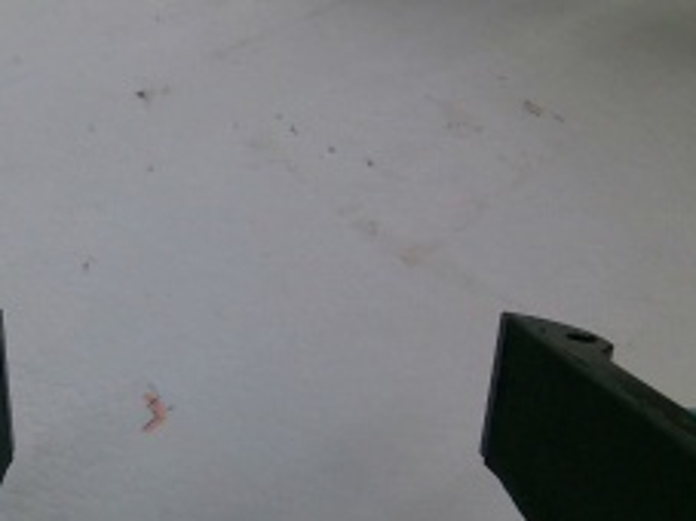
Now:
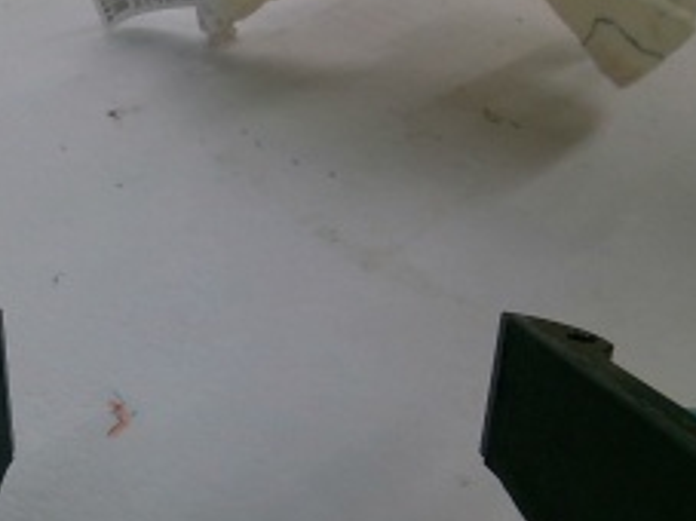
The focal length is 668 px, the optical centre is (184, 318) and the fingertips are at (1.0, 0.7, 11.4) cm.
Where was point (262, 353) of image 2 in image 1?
[302, 349]
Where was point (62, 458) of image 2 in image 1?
[96, 453]
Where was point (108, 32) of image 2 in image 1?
[135, 10]
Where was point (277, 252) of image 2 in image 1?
[315, 243]
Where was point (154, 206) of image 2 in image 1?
[187, 192]
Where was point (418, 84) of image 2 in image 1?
[458, 71]
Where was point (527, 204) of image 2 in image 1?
[571, 200]
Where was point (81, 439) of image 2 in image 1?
[115, 434]
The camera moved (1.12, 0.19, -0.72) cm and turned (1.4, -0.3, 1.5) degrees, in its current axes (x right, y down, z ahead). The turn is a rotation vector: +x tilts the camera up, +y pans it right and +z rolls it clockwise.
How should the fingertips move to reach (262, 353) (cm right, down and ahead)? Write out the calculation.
Match in image 1: (302, 349)
Lens distortion: small
With the camera's turn undone = (302, 349) rotated by (-1.4, 0.3, -1.5) degrees = (307, 362)
Disparity in x = 307 - 262 = 45 px
Pixels from centre = 307 - 184 = 123 px
Depth = (focal length * move right - pixels from centre * move ahead) / disparity = (668 * 1.12 - 123 * (-0.72)) / 45 = (748.16 - (-88.56)) / 45 = 836.72 / 45 = 18.6 cm
Right of the camera = (x - centre x) * depth / focal length = (262 - 184) * 18.6 / 668 = 2.2 cm
Down from the camera = (y - centre y) * depth / focal length = (353 - 318) * 18.6 / 668 = 1.0 cm
Offset = (right, down, depth) - fingertips = (2.2, 1.0, 18.6) - (1.0, 0.7, 11.4) = (1.2, 0.3, 7.2) cm
Would the fingertips close on that exact spot? no
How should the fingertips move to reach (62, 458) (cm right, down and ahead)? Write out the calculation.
Match in image 1: (96, 453)
Lens distortion: small
With the camera's turn undone = (96, 453) rotated by (-1.4, 0.3, -1.5) degrees = (103, 472)
Disparity in x = 103 - 62 = 41 px
Pixels from centre = 103 - 184 = -81 px
Depth = (focal length * move right - pixels from centre * move ahead) / disparity = (668 * 1.12 - (-81) * (-0.72)) / 41 = (748.16 - 58.32) / 41 = 689.84 / 41 = 16.8 cm
Right of the camera = (x - centre x) * depth / focal length = (62 - 184) * 16.8 / 668 = -3.1 cm
Down from the camera = (y - centre y) * depth / focal length = (458 - 318) * 16.8 / 668 = 3.5 cm
Offset = (right, down, depth) - fingertips = (-3.1, 3.5, 16.8) - (1.0, 0.7, 11.4) = (-4.1, 2.8, 5.4) cm
Would the fingertips close on that exact spot? no
